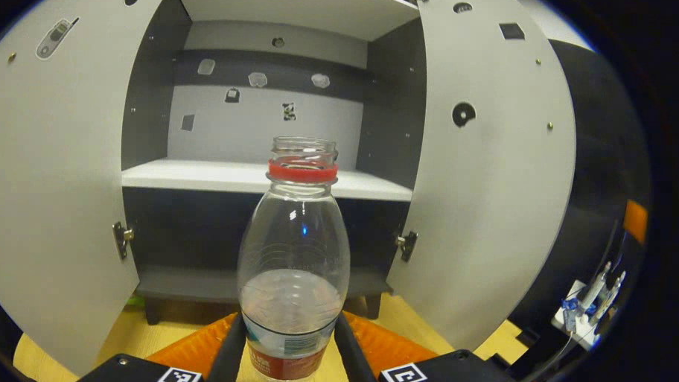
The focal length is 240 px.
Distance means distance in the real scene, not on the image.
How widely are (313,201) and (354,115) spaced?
560 millimetres

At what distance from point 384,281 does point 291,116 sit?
47.3 centimetres

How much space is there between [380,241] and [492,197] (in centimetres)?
27.8

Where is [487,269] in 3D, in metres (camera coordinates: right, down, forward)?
(0.191, 0.104, 0.241)

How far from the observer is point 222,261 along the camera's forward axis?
1.282 feet

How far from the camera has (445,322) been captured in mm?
278

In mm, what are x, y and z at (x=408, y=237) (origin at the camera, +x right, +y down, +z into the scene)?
(123, 88, 398)

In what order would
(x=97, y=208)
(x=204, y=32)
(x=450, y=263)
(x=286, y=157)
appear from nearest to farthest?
(x=286, y=157)
(x=97, y=208)
(x=450, y=263)
(x=204, y=32)

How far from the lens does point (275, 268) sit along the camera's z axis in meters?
0.104

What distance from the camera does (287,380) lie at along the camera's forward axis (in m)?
0.125

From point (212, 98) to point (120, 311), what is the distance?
0.535 meters

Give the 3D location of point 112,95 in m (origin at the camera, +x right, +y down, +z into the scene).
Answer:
(-0.256, -0.139, 0.161)

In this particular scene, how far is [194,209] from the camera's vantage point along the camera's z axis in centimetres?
48.7

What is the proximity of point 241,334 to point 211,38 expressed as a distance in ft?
2.252

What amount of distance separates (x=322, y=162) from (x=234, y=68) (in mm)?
548

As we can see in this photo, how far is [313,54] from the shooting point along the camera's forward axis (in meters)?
0.535

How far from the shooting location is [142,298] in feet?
0.973

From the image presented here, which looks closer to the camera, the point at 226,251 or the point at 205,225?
the point at 226,251

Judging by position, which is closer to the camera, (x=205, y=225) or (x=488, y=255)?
(x=488, y=255)

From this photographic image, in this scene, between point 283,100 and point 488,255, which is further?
point 283,100

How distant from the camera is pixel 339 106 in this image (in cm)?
59.1

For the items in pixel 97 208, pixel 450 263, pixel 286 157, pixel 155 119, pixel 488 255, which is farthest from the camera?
pixel 155 119

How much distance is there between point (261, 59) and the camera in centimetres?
49.0
